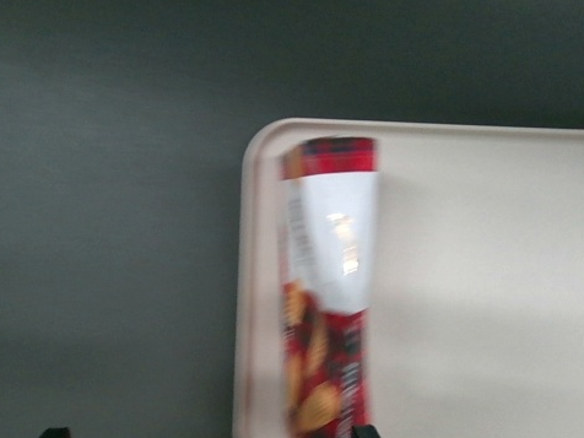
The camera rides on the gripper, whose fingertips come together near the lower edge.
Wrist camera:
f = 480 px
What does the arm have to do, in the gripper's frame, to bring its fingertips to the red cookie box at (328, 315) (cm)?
right by 6.3, up by 1.0 and forward by 12.2
